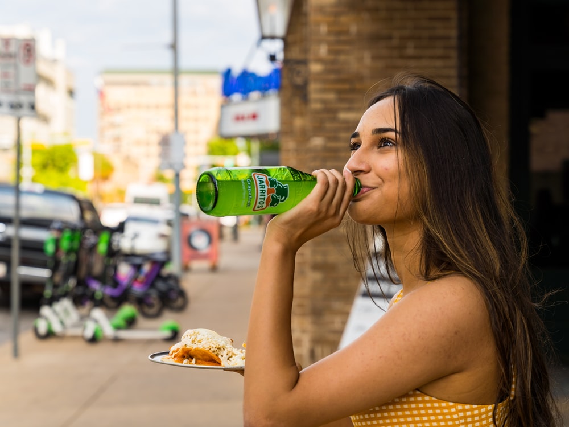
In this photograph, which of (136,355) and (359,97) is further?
(136,355)

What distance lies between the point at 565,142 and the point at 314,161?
220cm

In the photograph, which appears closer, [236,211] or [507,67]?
[236,211]

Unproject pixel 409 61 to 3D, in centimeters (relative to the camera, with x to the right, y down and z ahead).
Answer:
(105, -127, 680)

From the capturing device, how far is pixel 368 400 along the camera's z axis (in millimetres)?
1557

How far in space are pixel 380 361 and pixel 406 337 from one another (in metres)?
0.07

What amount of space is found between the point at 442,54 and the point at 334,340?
265cm

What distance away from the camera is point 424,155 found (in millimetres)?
1728

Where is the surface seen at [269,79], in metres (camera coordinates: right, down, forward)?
(-0.32, -2.82, 17.11)

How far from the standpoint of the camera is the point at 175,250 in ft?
60.7

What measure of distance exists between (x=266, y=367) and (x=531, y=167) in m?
5.93

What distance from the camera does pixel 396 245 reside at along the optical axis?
1874 millimetres

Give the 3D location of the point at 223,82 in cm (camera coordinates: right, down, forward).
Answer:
(-149, -318, 1980)

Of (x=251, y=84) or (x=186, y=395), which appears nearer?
(x=186, y=395)

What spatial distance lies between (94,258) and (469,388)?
33.9 feet

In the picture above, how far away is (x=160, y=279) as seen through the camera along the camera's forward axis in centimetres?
1319

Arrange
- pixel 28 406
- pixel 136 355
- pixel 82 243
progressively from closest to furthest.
pixel 28 406 < pixel 136 355 < pixel 82 243

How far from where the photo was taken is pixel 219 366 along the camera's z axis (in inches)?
75.4

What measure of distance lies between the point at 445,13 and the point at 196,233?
14.9 meters

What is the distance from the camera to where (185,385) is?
7.55 meters

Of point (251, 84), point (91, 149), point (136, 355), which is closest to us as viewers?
point (136, 355)

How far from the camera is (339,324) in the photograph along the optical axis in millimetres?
7223

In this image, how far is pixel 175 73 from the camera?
20.6 metres
